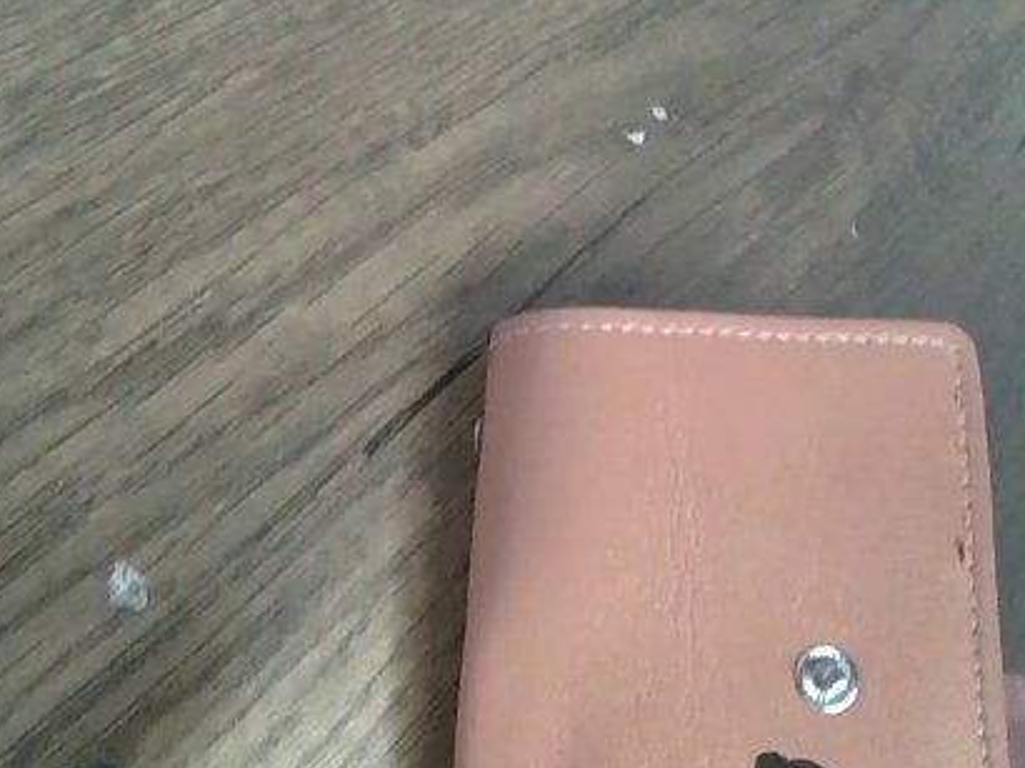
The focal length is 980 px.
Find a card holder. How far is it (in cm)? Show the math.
Pixel: (733, 564)
Opposite edges: (463, 684), (1001, 684)
Apparent span = 1001 - 463 = 538 px
Real span ≈ 7.6 cm
Depth = focal length · real span / apparent span = 980 · 7.6 / 538 = 13.8 cm
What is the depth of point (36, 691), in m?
0.122
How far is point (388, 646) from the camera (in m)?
0.144
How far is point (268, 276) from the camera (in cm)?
14.3
